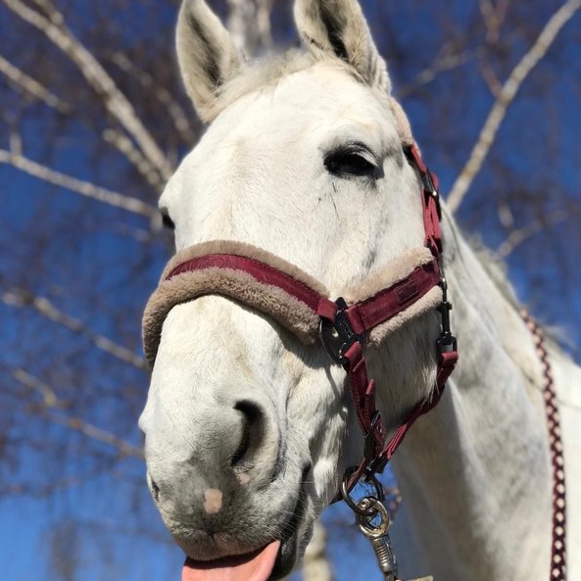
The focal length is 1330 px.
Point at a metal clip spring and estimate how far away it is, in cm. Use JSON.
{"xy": [377, 533], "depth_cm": 124.9}
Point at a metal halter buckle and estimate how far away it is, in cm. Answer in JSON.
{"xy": [446, 320], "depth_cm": 134.4}
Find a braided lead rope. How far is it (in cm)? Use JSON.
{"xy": [556, 572], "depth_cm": 146.5}
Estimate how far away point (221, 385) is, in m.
1.10
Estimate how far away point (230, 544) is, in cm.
112.6
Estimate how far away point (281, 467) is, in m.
1.14
